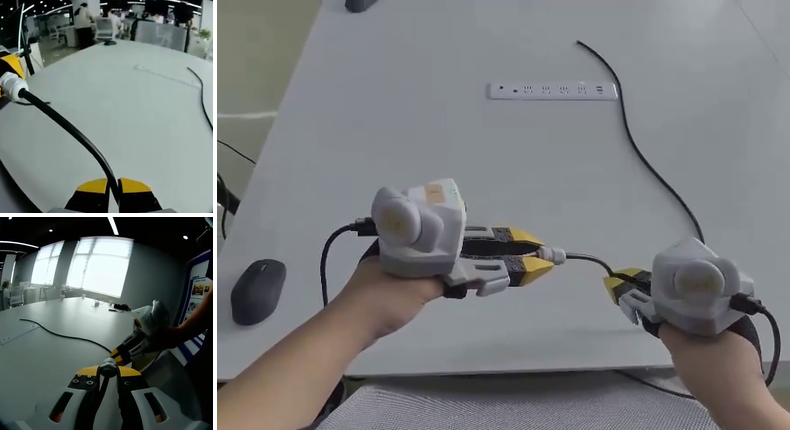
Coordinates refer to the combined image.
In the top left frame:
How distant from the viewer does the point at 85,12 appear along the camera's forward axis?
2.643 metres

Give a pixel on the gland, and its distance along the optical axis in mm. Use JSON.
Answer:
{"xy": [13, 89], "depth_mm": 85}

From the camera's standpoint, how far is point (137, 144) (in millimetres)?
253

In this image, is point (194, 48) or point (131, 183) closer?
point (131, 183)

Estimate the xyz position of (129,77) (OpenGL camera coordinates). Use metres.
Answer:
(0.089, 0.111, -0.479)

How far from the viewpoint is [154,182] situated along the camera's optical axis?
18.7cm

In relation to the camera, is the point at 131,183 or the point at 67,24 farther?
the point at 67,24

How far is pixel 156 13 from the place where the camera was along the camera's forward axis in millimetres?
2149

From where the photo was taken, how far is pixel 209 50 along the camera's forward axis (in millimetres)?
1983

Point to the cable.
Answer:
[70,129]

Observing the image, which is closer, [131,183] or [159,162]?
[131,183]

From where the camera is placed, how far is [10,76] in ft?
0.303

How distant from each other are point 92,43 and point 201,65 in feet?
10.036

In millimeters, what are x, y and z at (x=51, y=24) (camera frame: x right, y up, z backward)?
(-2284, 3419, -4219)

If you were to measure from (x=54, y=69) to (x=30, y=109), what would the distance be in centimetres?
30.4

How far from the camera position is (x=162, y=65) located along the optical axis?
0.592m

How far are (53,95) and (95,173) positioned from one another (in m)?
0.304

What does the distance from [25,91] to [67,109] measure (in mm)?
263

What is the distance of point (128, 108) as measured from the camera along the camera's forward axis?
0.343 m
